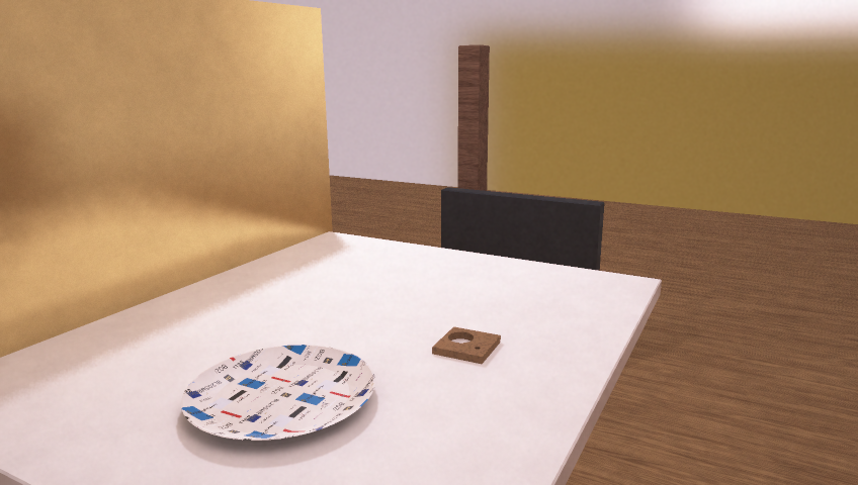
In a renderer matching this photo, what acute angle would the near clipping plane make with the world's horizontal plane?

74°

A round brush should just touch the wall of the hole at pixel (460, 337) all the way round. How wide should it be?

34mm

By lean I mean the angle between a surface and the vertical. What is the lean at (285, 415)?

90°

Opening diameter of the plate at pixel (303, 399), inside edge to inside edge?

203mm

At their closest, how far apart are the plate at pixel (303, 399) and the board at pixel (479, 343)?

96mm

